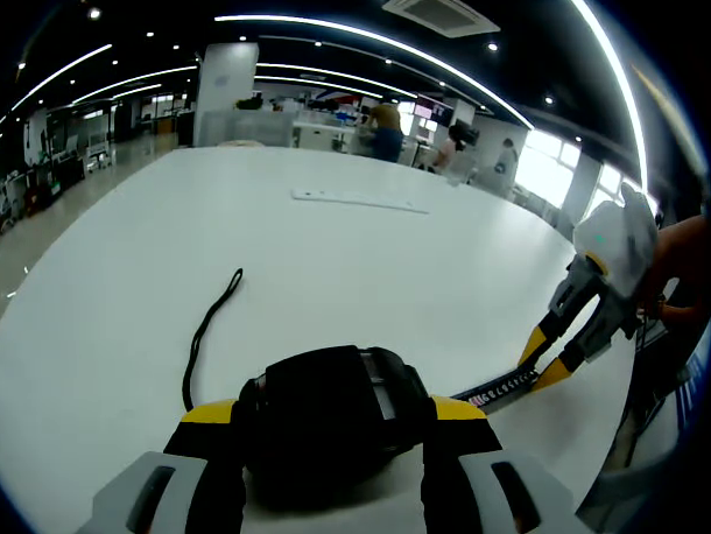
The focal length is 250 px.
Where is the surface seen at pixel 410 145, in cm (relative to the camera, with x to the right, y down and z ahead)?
(86.1, -187.8, 342.3)

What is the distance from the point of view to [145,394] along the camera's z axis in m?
0.105

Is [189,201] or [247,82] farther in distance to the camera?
[247,82]

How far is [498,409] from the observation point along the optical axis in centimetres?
16.2

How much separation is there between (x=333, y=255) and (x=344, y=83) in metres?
6.591

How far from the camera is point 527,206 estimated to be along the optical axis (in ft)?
14.513

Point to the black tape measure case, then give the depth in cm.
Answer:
(326, 416), 6.6 cm

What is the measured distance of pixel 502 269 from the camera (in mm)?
400

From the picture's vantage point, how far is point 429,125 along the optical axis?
3.329 meters

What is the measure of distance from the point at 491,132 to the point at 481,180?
3426 mm

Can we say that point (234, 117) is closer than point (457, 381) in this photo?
No

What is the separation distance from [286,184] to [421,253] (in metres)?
0.308

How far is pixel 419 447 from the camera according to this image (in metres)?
0.130

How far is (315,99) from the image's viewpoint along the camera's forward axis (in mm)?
5001

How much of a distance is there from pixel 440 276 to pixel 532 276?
0.276m

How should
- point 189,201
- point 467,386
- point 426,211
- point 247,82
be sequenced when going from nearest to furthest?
1. point 467,386
2. point 189,201
3. point 426,211
4. point 247,82

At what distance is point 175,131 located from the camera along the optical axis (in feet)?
12.623

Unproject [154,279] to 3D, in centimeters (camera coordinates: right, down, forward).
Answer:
(-20.3, 0.9, 19.1)
